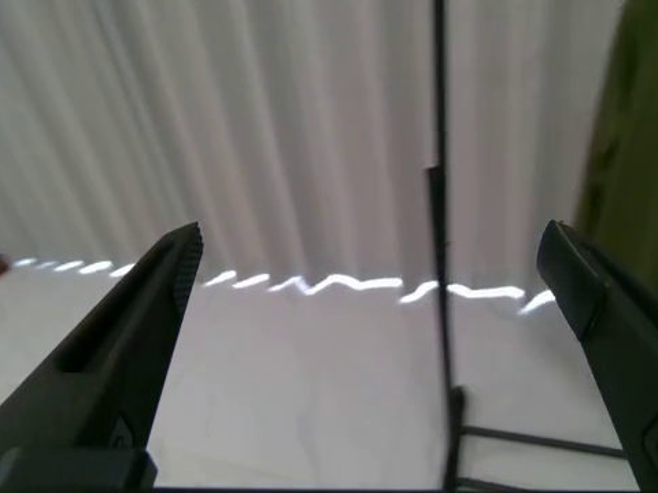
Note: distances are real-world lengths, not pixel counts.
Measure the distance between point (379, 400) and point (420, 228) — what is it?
60.3 centimetres

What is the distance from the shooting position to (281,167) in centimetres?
157.4

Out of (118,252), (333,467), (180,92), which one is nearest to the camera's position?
(333,467)

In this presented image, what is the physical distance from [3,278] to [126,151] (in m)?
1.04

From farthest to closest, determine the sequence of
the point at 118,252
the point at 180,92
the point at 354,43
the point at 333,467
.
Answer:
1. the point at 118,252
2. the point at 180,92
3. the point at 354,43
4. the point at 333,467

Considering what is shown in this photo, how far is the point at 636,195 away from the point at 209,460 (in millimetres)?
1146

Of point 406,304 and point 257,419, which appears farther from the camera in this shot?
point 406,304

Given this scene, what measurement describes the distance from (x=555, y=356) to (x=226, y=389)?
3.274 feet

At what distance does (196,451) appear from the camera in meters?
1.20

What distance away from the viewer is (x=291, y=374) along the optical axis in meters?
1.40

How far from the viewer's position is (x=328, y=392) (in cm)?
131.4

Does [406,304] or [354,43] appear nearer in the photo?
[354,43]

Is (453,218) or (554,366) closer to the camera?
(554,366)

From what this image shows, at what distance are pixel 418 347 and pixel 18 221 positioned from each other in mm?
2082

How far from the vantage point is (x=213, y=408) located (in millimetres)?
1328

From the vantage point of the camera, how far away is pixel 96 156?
72.11 inches

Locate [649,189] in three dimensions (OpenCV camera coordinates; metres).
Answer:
(0.506, -0.090, 0.688)

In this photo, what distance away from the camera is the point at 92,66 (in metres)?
1.61

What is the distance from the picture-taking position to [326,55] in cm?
133.7

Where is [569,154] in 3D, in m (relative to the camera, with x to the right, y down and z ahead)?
(0.696, -0.267, 1.266)

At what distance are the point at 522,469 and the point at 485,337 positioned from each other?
45.1 centimetres

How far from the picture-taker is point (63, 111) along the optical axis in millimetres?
1762

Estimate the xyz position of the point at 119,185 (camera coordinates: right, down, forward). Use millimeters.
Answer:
(-877, -256, 1872)
